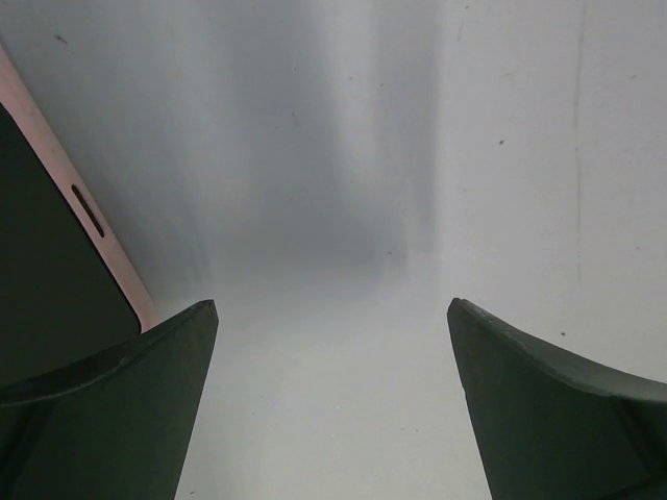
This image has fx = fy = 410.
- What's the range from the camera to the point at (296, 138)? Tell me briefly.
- 14.4 cm or so.
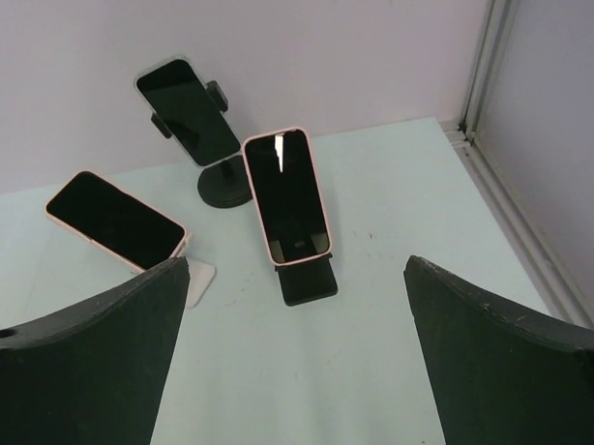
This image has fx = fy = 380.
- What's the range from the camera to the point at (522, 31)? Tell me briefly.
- 50.4 cm or so.
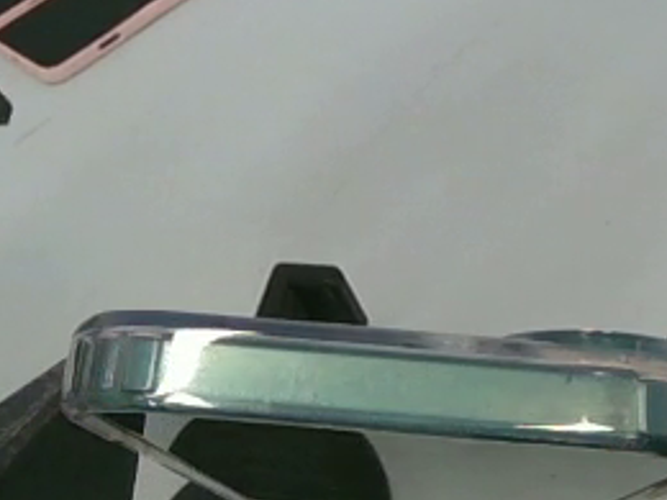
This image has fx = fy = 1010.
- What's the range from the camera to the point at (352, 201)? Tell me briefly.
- 61.0 cm or so.
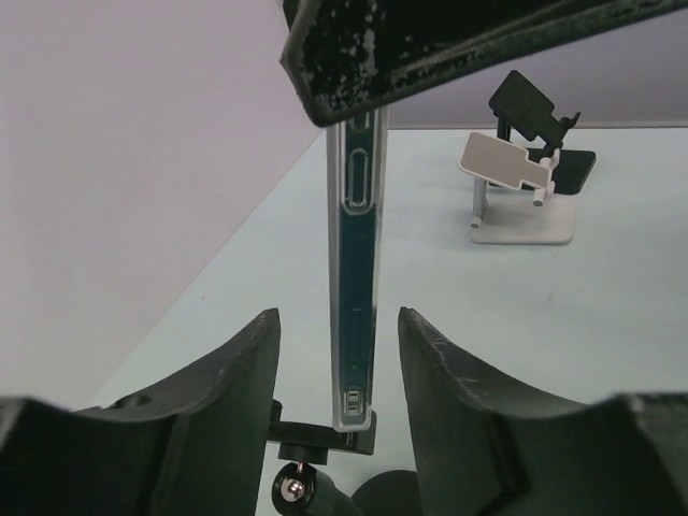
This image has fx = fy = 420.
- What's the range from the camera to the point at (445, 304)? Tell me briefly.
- 46.8 cm or so.
